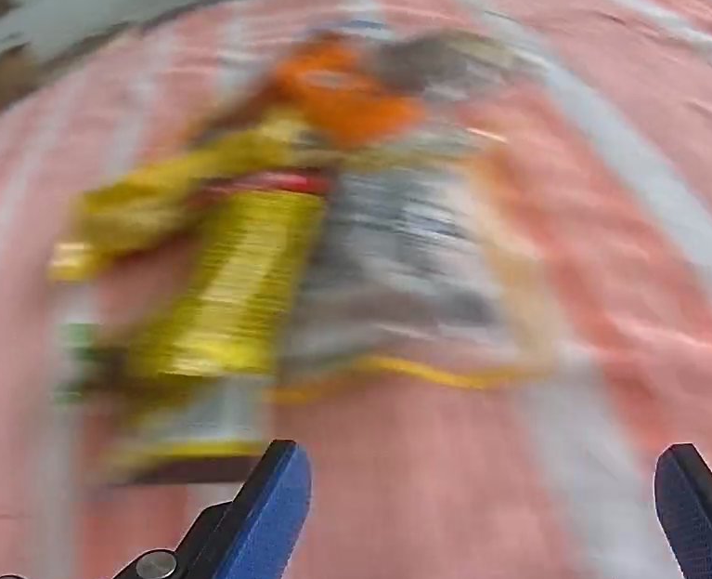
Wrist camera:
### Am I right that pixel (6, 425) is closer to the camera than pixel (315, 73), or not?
Yes.

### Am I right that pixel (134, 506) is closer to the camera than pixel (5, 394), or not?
Yes.

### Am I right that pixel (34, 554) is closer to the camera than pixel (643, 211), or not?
Yes.

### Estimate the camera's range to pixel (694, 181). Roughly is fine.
Roughly 0.20 meters.

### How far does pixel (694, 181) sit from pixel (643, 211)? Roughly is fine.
Roughly 0.03 meters.

